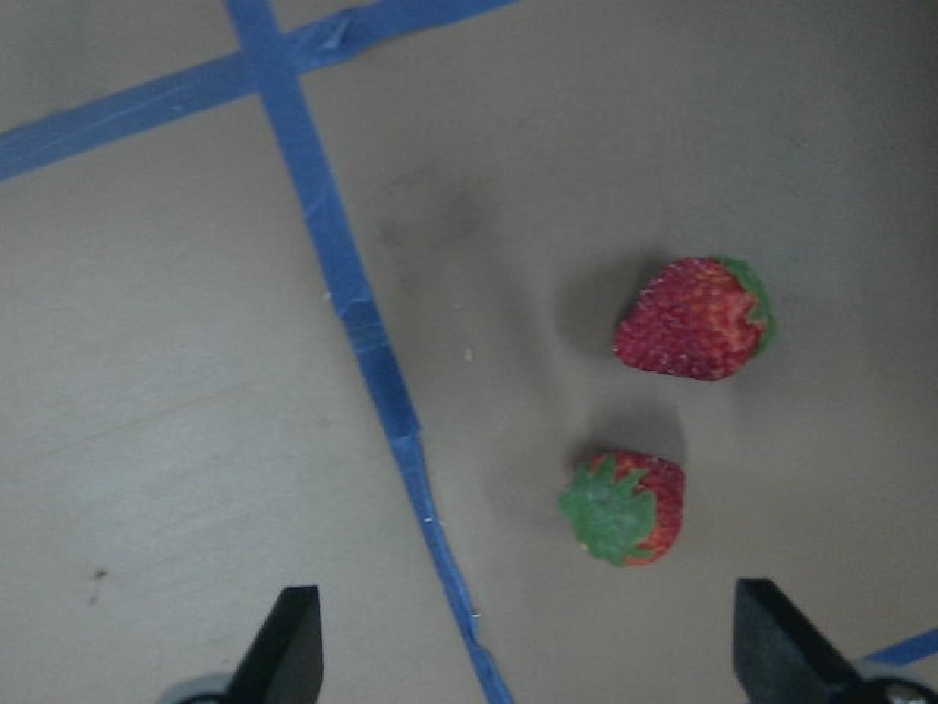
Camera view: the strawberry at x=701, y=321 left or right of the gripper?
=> right
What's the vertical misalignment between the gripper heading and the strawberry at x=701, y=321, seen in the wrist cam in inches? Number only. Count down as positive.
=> -2.5
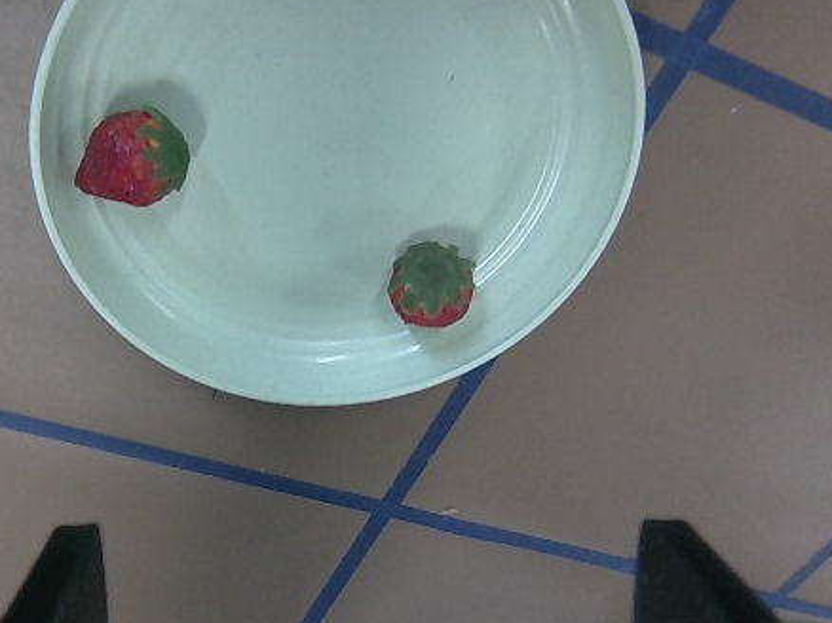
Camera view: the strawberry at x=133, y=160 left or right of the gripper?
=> left
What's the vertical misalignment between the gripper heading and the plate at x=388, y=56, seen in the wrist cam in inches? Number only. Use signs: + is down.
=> -3.8
